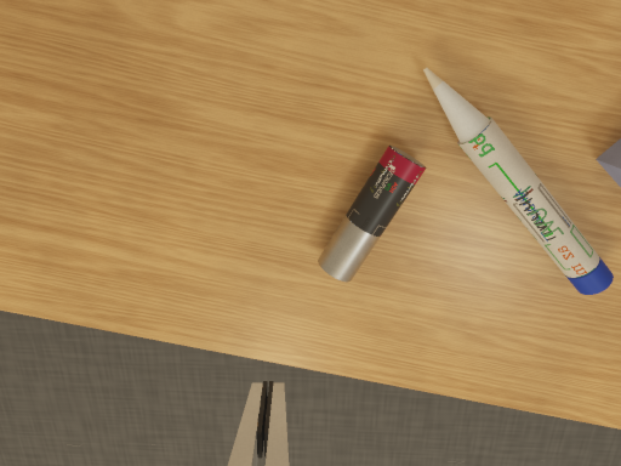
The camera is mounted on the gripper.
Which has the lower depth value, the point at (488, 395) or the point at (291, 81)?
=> The point at (291, 81).
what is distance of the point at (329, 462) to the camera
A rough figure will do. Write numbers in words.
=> Twelve inches.
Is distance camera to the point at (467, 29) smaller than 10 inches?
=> Yes.
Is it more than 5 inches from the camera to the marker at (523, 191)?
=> Yes.
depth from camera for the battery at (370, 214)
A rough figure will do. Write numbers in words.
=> Eight inches.
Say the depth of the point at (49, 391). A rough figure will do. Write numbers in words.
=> Eleven inches.
